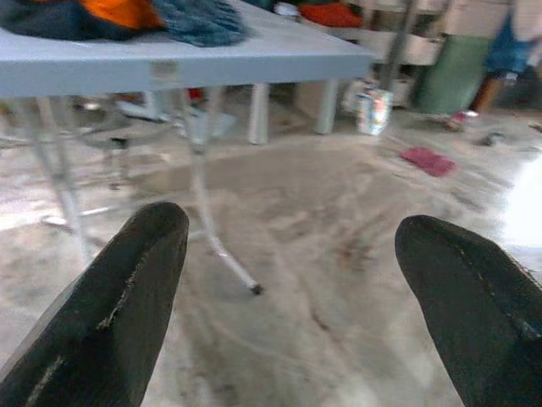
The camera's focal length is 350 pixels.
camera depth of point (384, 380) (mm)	858
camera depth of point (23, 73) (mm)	364
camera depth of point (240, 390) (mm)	810
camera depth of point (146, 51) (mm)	433
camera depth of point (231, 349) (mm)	879
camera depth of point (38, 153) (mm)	730
